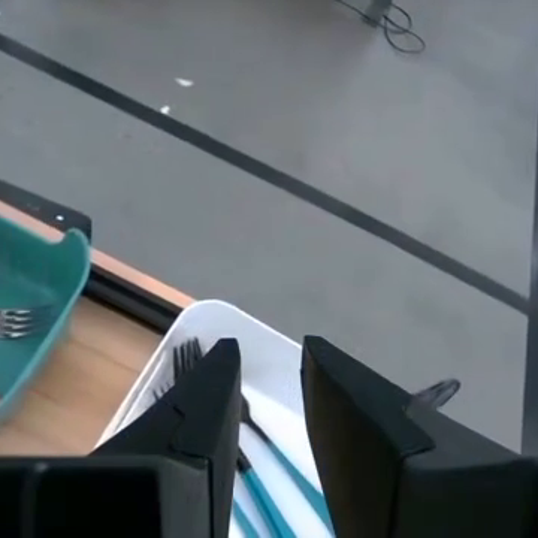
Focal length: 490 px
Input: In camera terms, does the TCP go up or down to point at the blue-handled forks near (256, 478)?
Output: Nudge it down.
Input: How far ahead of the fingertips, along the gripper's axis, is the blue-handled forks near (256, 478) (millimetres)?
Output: That'd be 161 millimetres.
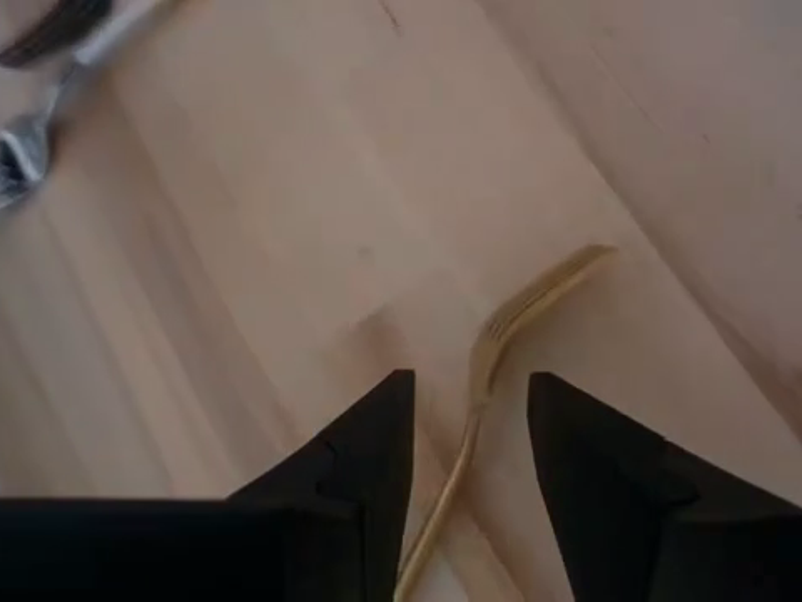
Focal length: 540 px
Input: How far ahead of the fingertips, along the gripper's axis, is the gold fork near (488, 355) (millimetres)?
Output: That'd be 37 millimetres.
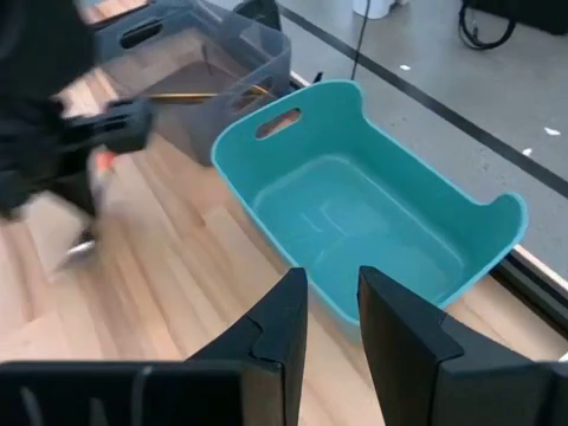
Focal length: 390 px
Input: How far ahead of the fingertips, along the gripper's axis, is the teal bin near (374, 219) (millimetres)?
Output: That'd be 215 millimetres.
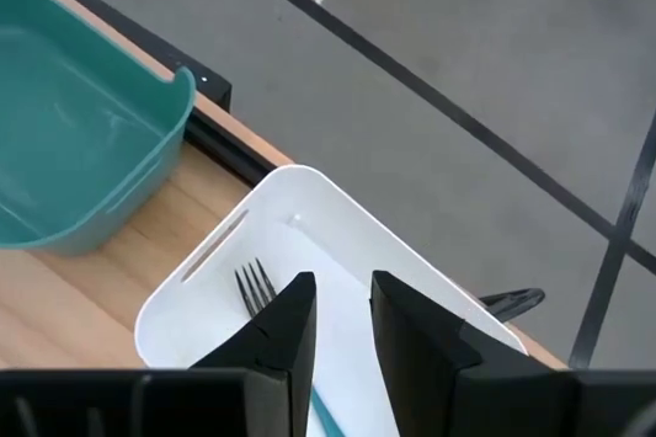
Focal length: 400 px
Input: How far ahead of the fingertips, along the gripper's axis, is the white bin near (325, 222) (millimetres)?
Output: That'd be 163 millimetres.
